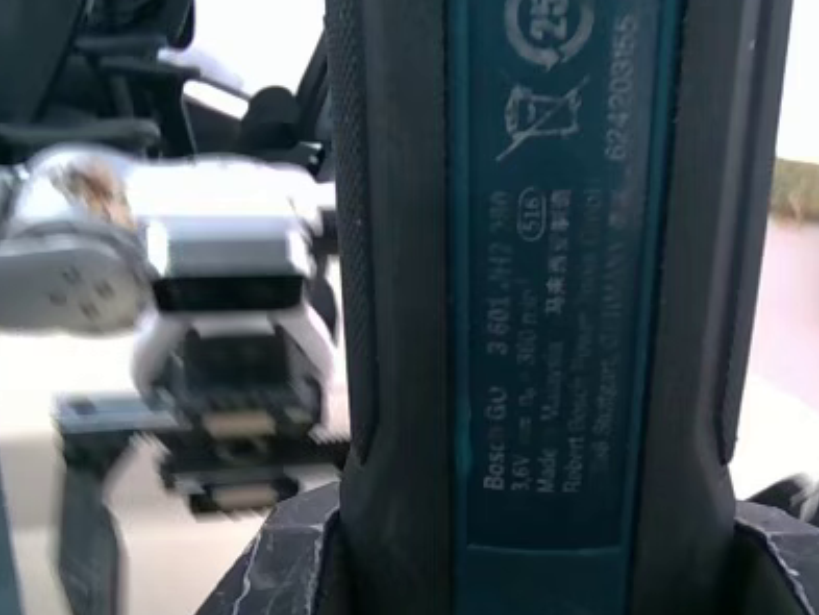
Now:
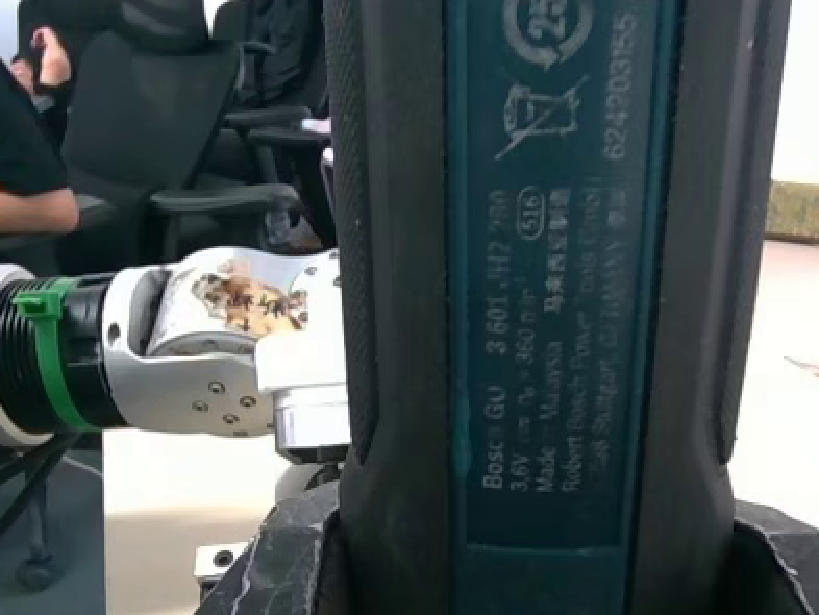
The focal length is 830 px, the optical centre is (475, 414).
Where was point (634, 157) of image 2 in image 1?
on the gripper
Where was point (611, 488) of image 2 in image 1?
on the gripper
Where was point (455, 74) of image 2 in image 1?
on the gripper
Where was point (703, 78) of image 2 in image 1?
on the gripper
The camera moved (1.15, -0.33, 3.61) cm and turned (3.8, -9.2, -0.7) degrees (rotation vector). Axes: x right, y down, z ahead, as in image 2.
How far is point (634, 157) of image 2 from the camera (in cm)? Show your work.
Match in image 1: it moves with the camera, so can't triangulate
Depth by eye ≈ 5.9 cm
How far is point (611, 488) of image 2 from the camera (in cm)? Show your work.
Match in image 1: it moves with the camera, so can't triangulate
Depth by eye ≈ 6.5 cm
